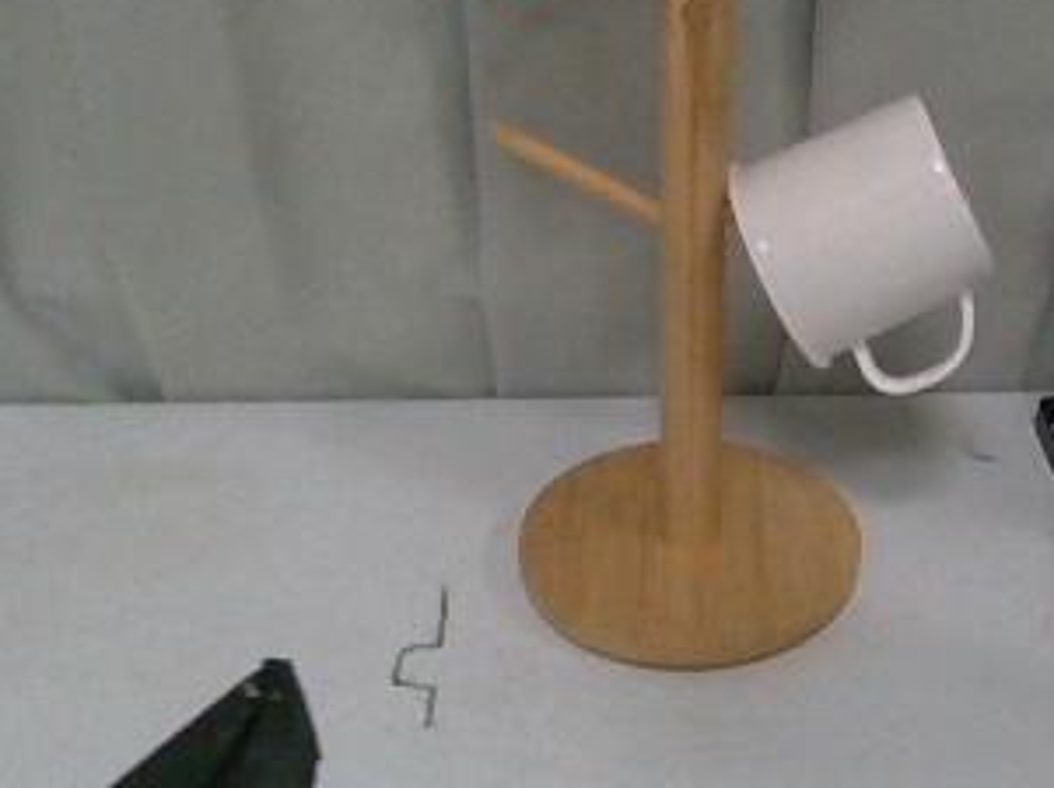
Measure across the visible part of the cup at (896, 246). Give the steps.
True span ≈ 6.6 cm
Endpoints: (770, 304), (971, 213)
Apparent span = √((971 − 770)² + (304 − 213)²) = 221 px
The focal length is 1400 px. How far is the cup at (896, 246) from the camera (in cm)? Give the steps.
Depth = focal length × true span ÷ apparent span = 1400 × 6.6 ÷ 221 = 41.8 cm
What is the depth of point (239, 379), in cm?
59.7
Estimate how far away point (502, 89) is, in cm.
50.6
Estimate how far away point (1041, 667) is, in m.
0.48
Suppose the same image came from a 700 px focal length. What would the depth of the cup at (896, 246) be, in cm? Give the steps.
Depth = focal length × true span ÷ apparent span = 700 × 6.6 ÷ 221 = 20.9 cm
